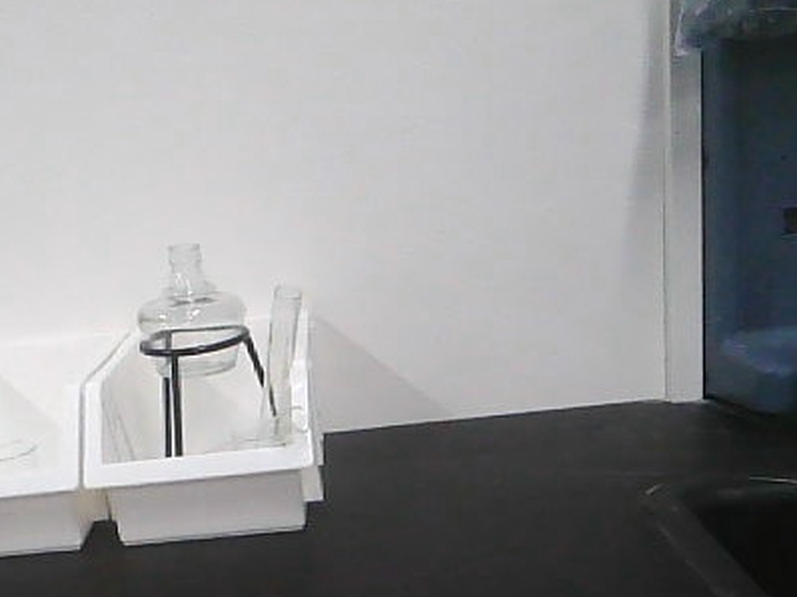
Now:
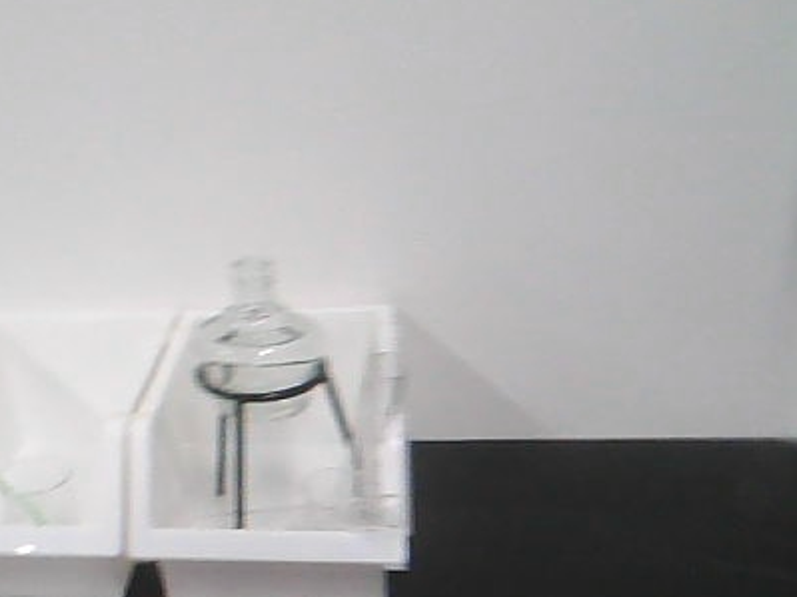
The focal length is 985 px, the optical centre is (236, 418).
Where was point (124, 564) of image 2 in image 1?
[82, 507]
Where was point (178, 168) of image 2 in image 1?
[117, 208]
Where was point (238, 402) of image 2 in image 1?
[173, 358]
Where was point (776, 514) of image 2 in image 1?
[634, 441]
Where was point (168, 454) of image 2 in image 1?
[117, 420]
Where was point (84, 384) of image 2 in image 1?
[47, 401]
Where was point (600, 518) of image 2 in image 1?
[489, 458]
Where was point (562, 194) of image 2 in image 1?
[430, 205]
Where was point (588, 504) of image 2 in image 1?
[480, 451]
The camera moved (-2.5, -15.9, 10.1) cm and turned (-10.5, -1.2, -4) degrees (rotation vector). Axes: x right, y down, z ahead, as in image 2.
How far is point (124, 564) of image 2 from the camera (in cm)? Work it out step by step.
Same point in image 1: (82, 507)
Lens distortion: small
With the camera's turn undone = (82, 507) rotated by (10.5, 1.2, 4) degrees = (103, 316)
Disparity in y = 316 − 564 = -248 px
Pixels from centre = 316 − 418 = -102 px
Depth = (focal length × move down − pixels from centre × move ahead) / disparity = (985 × (-15.9) − (-102) × 10.1) / (-248) = (-15661.5 − (-1030.2)) / (-248) = -14631.3 / (-248) = 59.0 cm
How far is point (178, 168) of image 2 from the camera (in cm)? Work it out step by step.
Same point in image 1: (117, 208)
Lens distortion: small
With the camera's turn undone = (117, 208) rotated by (10.5, 1.2, 4) degrees = (154, 2)
Disparity in y = 2 − 168 = -166 px
Pixels from centre = 2 − 418 = -416 px
Depth = (focal length × move down − pixels from centre × move ahead) / disparity = (985 × (-15.9) − (-416) × 10.1) / (-166) = (-15661.5 − (-4201.6)) / (-166) = -11459.9 / (-166) = 69.0 cm
